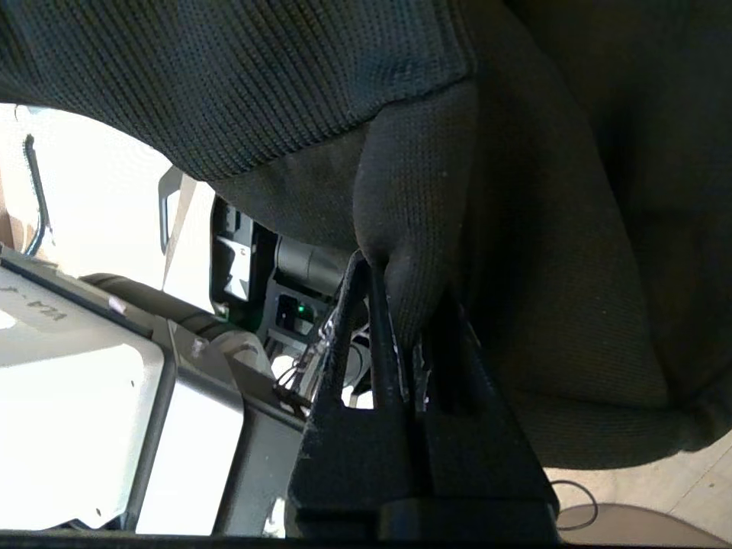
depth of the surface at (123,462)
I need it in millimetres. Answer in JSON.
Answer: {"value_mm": 315}
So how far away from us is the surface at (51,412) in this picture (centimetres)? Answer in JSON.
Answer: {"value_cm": 26.7}
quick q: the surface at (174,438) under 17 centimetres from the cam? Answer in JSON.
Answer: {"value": false}
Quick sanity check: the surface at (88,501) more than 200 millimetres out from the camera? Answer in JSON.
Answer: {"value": true}
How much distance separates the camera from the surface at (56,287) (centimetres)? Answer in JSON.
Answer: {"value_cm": 35.3}
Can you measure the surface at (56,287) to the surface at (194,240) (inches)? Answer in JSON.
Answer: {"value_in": 17.4}
